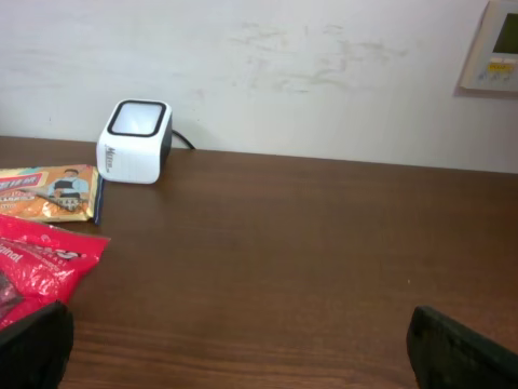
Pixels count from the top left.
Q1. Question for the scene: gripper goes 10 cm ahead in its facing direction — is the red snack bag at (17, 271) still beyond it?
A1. Yes.

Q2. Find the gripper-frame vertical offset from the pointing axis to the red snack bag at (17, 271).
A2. Down 10.2 cm.

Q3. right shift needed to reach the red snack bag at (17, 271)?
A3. No.

